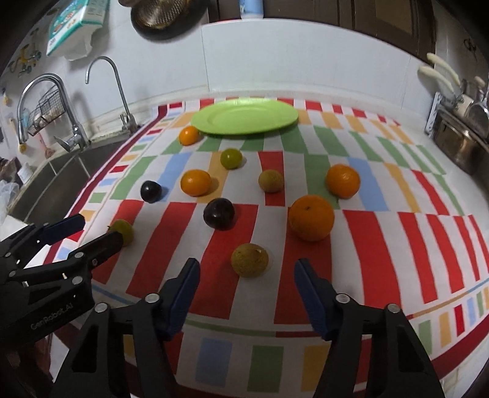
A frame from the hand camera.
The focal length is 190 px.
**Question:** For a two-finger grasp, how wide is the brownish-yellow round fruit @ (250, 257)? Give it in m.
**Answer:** 0.028 metres

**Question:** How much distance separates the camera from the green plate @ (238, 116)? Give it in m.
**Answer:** 0.366 metres

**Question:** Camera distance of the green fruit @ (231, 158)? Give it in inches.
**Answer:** 9.2 inches

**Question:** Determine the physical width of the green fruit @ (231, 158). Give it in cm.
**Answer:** 2.8 centimetres

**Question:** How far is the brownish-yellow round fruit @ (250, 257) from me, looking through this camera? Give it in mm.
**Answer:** 135 millimetres

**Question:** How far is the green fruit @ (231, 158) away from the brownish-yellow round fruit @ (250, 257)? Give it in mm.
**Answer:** 142 millimetres

